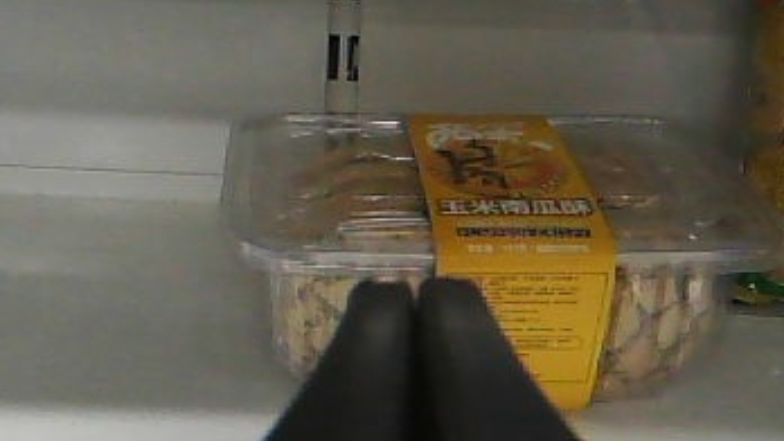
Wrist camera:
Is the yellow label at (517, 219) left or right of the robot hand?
right
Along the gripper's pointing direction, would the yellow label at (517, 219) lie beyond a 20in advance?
no
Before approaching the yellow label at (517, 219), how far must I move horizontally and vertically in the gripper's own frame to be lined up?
1.7in right, 5.7in down
